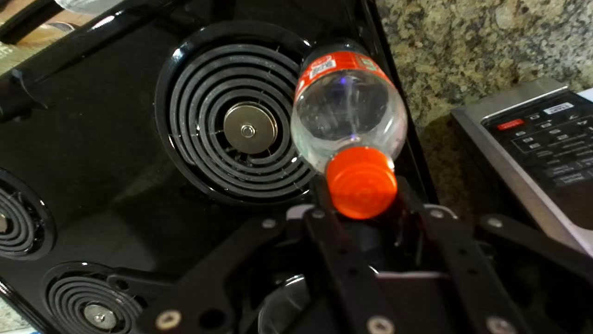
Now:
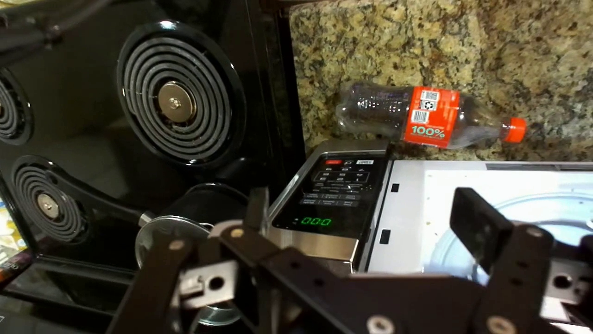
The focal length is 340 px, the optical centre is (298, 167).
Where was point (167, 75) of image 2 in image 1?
[230, 98]
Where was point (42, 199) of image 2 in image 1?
[90, 311]
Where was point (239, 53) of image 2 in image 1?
[327, 32]
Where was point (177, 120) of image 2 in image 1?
[256, 151]
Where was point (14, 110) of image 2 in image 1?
[25, 217]
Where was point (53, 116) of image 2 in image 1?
[80, 205]
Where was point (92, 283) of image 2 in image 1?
out of view
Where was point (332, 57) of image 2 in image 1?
[435, 2]
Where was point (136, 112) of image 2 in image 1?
[197, 160]
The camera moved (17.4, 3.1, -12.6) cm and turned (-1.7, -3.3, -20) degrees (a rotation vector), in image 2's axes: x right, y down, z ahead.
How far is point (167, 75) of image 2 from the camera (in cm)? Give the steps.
Same point in image 1: (230, 98)
Lens distortion: small
Corrected for the turn = (230, 98) rotated by (1.7, 3.3, 20) degrees = (279, 72)
Parallax in x = 279 − 167 = 112 px
Pixels from centre = 279 − 298 = -19 px
Depth = (focal length × move right − pixels from centre × move ahead) ÷ parallax = (340 × 17.4 − (-19) × (-12.6)) ÷ 112 = (5916 − 239.4) ÷ 112 = 5676.6 ÷ 112 = 50.7 cm
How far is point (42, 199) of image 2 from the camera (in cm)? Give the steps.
Same point in image 1: (90, 311)
Lens distortion: small
Corrected for the turn = (90, 311) rotated by (1.7, 3.3, 20) degrees = (84, 222)
Parallax in x = 84 − 42 = 42 px
Pixels from centre = 84 − 298 = -214 px
Depth = (focal length × move right − pixels from centre × move ahead) ÷ parallax = (340 × 17.4 − (-214) × (-12.6)) ÷ 42 = (5916 − 2696.4) ÷ 42 = 3219.6 ÷ 42 = 76.7 cm
